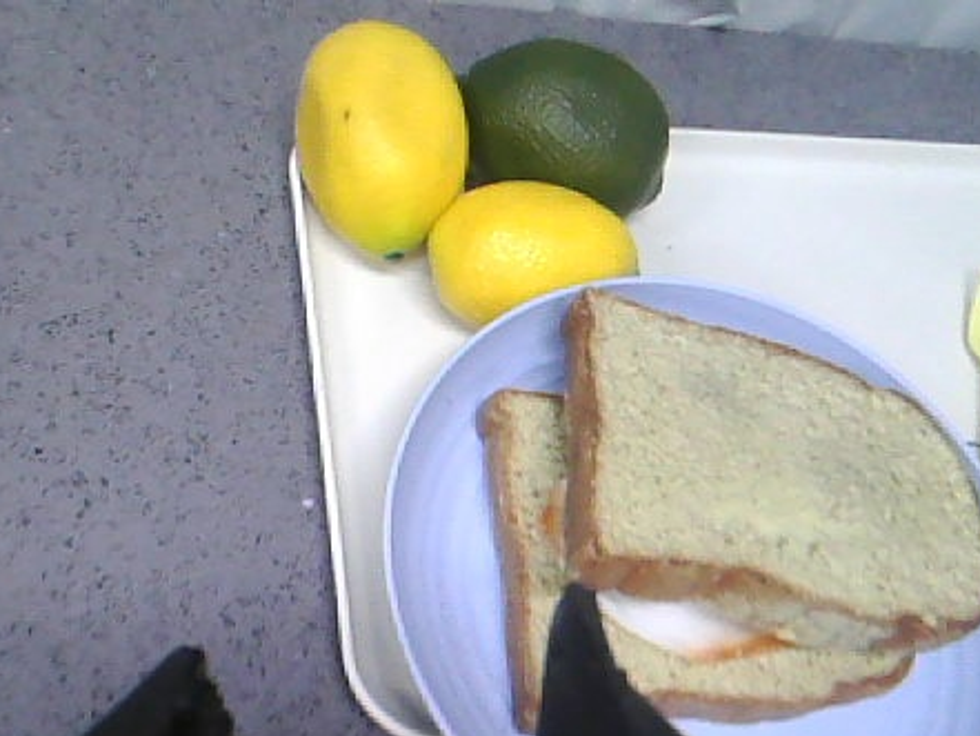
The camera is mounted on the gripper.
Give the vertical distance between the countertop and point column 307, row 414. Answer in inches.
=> 0 in
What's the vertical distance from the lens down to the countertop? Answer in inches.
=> 13 in
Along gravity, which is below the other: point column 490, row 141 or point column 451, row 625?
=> point column 451, row 625
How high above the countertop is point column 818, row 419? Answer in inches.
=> 3 in
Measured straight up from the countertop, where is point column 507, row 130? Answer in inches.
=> 2 in
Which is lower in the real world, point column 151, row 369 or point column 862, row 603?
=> point column 151, row 369
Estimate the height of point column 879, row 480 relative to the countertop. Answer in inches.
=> 3 in
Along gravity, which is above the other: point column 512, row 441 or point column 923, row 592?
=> point column 923, row 592
